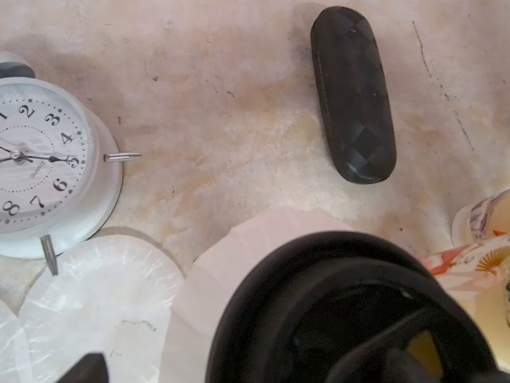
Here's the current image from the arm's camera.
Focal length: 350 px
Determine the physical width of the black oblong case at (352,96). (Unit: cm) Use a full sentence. The black oblong case at (352,96) measures 6cm across.
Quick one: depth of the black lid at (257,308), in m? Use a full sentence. The estimated depth of the black lid at (257,308) from the camera is 0.10m.
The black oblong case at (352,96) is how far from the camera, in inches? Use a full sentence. From the lens, the black oblong case at (352,96) is about 12in away.
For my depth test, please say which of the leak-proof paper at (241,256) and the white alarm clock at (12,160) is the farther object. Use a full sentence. Of the leak-proof paper at (241,256) and the white alarm clock at (12,160), the more distant from the viewpoint is the white alarm clock.
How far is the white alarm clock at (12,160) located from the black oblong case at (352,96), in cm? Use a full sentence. The black oblong case at (352,96) lies at a distance from the white alarm clock at (12,160) of about 26cm.
